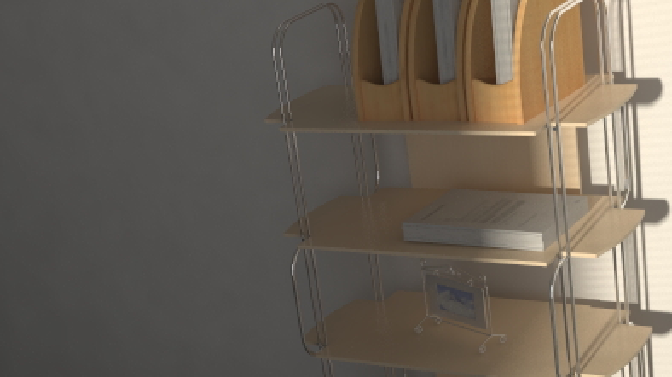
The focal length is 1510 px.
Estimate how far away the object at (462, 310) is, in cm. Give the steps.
Endpoints: (416, 332), (498, 333)
True size: about 17.0 cm
Apparent size = sqrt((498 - 416)^2 + (333 - 332)^2) = 82 px
Distance = focal length * true size / apparent size = 1510 * 17.0 / 82 = 313.0 cm
